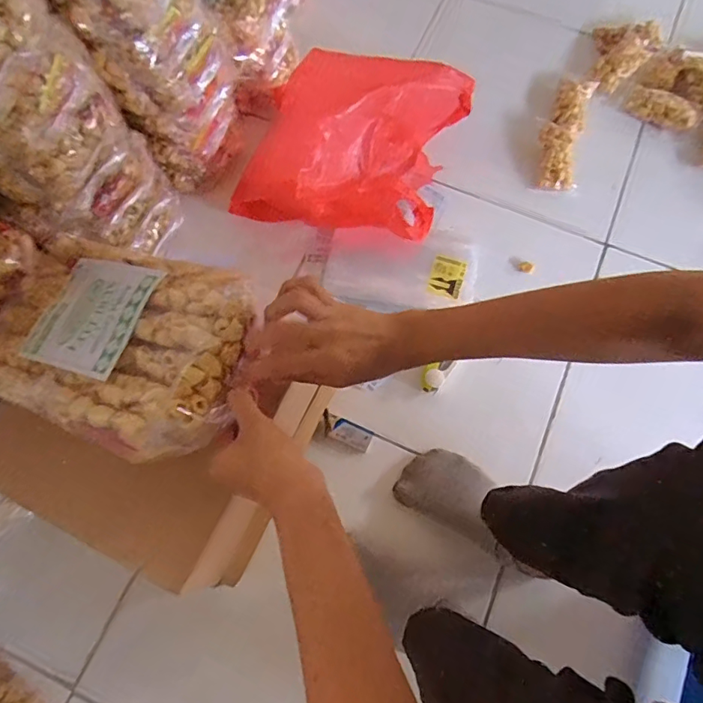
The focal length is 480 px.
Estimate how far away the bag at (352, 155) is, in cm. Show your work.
Edge pixels: (232, 194), (433, 220)
Actual span ≈ 29.1 cm
Span in the image = √((433 − 232)² + (220 − 194)²) = 203 px
Distance = focal length × actual span / span in the image = 480 × 29.1 / 203 = 68.8 cm
